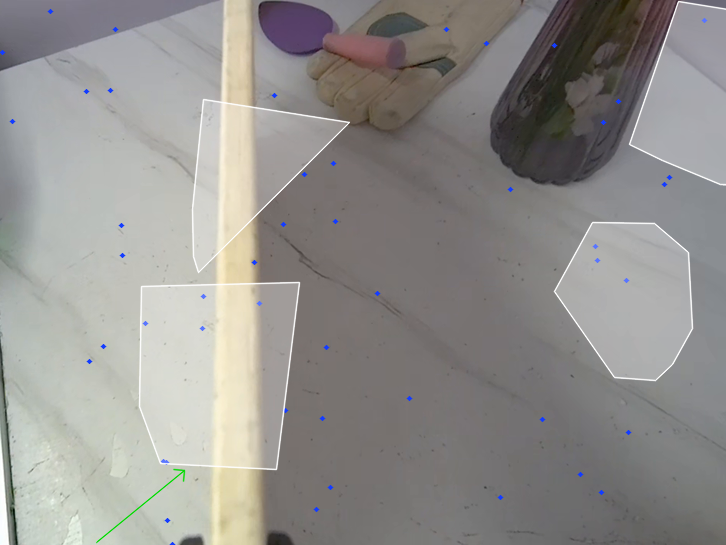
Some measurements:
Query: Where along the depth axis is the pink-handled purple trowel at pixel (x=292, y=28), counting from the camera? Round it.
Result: 0.60 m.
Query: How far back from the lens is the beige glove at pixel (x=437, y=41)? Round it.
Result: 0.59 m.
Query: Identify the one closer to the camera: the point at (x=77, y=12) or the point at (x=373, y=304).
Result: The point at (x=373, y=304).
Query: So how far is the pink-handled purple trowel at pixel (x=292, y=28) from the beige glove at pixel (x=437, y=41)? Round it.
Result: 0.16 m.
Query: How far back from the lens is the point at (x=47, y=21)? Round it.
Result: 0.58 m.
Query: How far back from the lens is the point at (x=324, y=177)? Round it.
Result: 0.50 m.
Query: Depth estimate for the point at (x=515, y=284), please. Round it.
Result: 0.47 m.
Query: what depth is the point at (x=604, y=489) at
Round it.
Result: 0.39 m.
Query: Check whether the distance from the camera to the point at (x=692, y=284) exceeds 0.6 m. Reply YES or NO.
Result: NO.
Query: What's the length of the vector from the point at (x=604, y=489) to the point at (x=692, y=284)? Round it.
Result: 0.18 m.
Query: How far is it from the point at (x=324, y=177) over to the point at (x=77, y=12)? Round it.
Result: 0.40 m.
